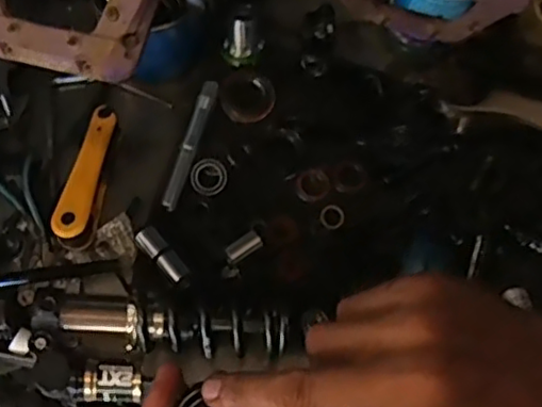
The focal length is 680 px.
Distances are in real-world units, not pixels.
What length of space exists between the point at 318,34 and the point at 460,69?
0.132 m

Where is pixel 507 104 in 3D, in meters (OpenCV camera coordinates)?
(0.199, -0.083, 0.615)

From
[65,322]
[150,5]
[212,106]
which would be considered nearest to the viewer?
[150,5]

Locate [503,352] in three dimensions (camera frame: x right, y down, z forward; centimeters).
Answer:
(9.5, 6.2, 29.3)

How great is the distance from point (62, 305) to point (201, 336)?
11.0 centimetres

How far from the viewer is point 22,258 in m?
0.563

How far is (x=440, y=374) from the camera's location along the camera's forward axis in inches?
10.46

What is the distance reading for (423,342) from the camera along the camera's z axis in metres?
0.274

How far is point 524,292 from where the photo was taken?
57.5 cm

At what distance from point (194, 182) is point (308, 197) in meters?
0.102

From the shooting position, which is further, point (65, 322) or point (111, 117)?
point (111, 117)

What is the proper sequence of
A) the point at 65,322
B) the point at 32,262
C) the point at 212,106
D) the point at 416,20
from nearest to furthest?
the point at 416,20 → the point at 65,322 → the point at 32,262 → the point at 212,106

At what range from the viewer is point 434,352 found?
0.886ft

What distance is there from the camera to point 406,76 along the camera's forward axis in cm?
68.2

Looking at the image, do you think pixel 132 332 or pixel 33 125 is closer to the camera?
pixel 132 332

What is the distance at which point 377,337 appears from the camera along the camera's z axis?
0.954 feet

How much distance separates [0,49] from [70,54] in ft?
0.125

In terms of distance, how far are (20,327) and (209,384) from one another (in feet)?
0.911

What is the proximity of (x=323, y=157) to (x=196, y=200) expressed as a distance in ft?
0.398

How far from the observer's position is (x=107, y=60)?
11.86 inches

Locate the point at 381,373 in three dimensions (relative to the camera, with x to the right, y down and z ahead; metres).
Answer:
(0.043, 0.067, 0.272)

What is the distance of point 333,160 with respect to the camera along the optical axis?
2.044 ft
